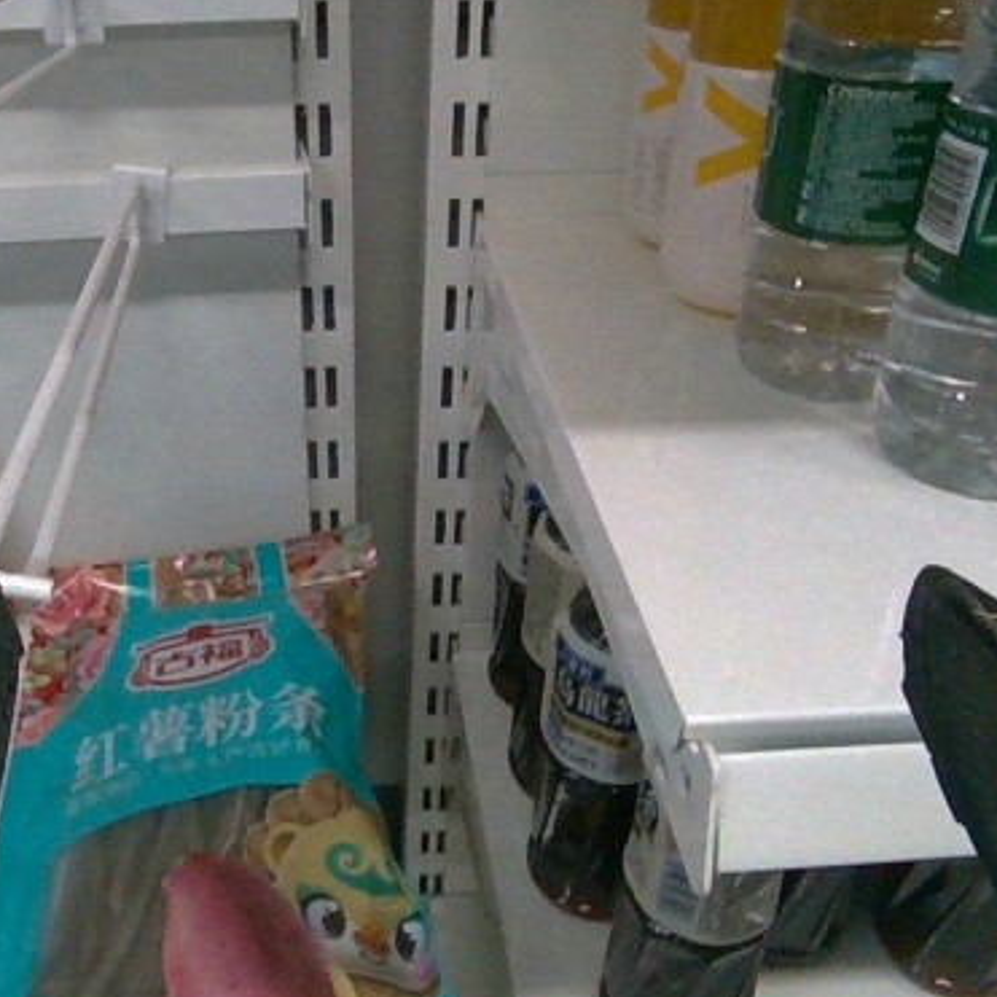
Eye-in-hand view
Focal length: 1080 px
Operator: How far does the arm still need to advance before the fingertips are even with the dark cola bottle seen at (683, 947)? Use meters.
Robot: 0.177 m
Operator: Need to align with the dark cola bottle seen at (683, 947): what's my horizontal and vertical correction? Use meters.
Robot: 0.118 m to the right, then 0.327 m down
